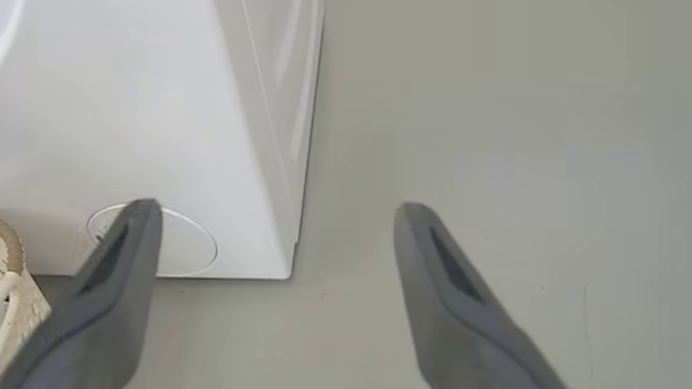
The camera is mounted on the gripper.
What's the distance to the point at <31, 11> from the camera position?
Around 30.0 cm.

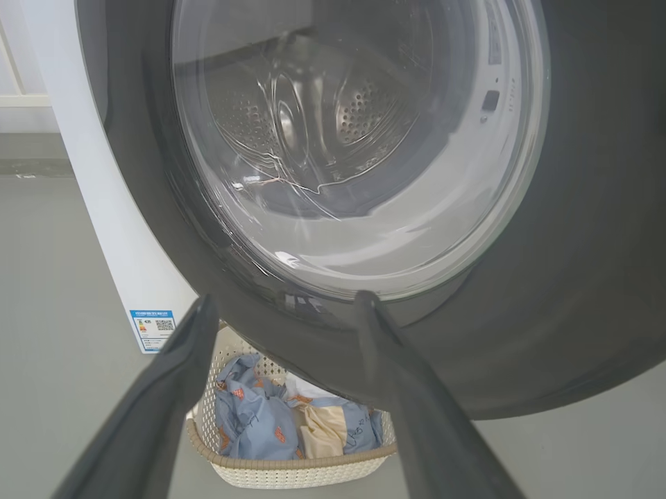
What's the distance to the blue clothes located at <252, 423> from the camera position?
Around 44.5 cm.

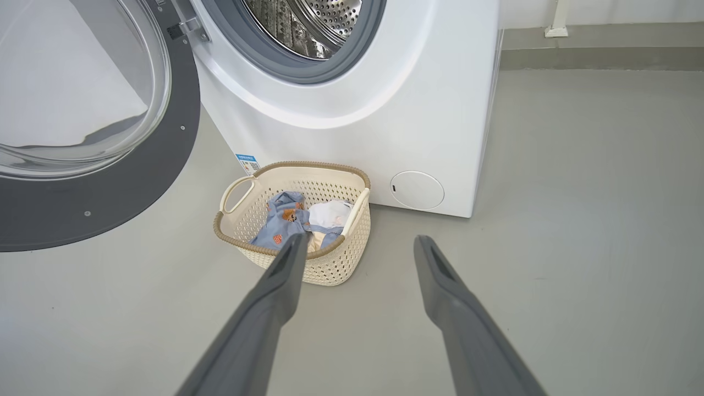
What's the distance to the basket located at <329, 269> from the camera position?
Around 45.5 cm.

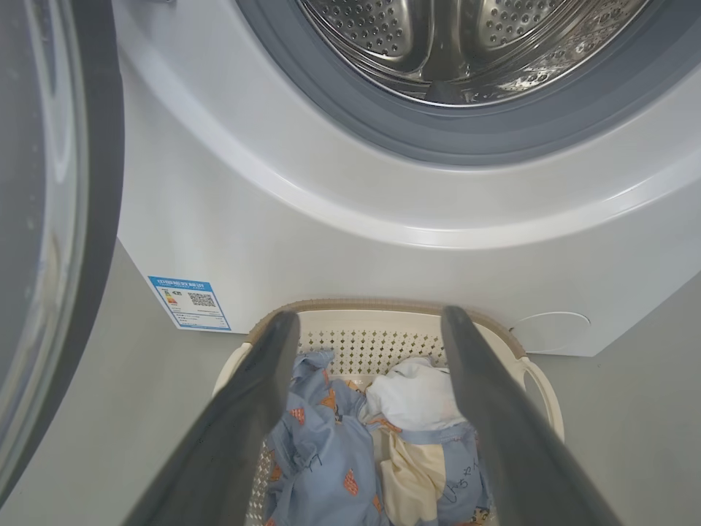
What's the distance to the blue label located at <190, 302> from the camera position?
Around 43.0 cm.

